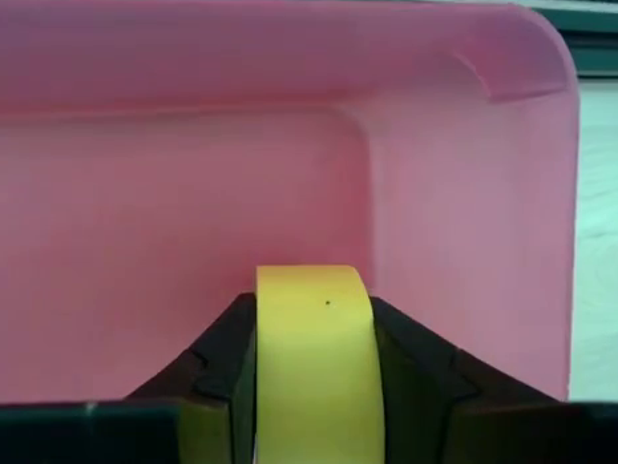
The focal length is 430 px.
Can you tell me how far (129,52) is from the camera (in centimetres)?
8.2

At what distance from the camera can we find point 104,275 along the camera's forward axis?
0.120 m

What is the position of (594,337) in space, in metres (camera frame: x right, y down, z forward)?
(0.127, 0.047, 0.203)

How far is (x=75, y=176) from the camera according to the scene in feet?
0.376

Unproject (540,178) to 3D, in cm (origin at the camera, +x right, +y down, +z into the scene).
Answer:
(5.0, -1.1, 9.8)

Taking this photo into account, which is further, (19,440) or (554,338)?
(554,338)

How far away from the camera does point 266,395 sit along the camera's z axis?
8.4 centimetres

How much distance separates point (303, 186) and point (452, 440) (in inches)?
3.72

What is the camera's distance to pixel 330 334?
0.297 ft

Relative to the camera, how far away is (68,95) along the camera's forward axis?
0.338ft

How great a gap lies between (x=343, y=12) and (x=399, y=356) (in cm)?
6.0

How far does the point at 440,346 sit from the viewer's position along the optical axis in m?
0.078

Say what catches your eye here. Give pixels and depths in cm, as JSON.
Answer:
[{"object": "yellow tape roll", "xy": [315, 350], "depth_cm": 8.9}]

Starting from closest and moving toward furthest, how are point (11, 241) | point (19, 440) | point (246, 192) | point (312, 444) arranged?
point (19, 440)
point (312, 444)
point (11, 241)
point (246, 192)

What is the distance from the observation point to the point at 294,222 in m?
0.142

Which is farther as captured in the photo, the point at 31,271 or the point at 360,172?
the point at 360,172

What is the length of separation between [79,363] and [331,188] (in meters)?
0.095

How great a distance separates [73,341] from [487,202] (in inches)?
4.75
